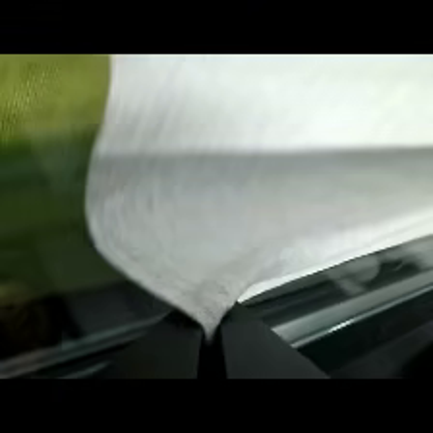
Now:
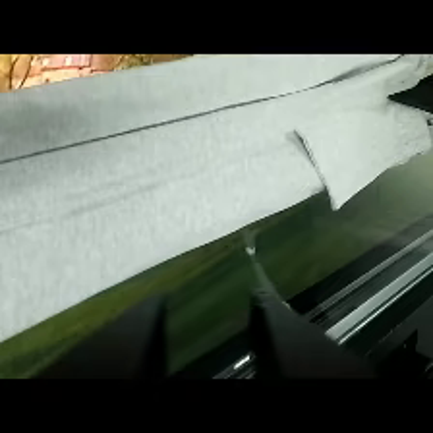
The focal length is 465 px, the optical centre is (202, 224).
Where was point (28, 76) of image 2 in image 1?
out of view
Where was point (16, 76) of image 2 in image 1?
out of view
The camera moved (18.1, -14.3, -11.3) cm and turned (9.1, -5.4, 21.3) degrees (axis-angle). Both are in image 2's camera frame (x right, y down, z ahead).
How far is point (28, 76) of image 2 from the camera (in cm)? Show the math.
Match in image 1: out of view, so can't triangulate
Depth ≈ 30.6 cm
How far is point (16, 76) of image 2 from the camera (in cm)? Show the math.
Match in image 1: out of view, so can't triangulate
Depth ≈ 30.1 cm
